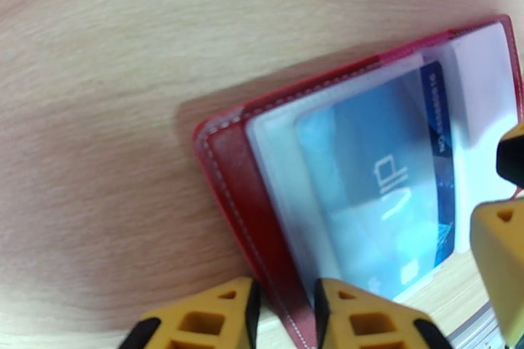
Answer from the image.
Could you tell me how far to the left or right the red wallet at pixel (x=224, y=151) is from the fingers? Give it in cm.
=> 1.7 cm to the left
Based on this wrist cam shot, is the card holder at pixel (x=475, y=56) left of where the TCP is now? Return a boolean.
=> false
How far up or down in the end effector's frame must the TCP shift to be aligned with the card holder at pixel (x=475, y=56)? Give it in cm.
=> 6.7 cm up
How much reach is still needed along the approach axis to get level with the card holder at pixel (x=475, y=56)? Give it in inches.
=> 1.9 in
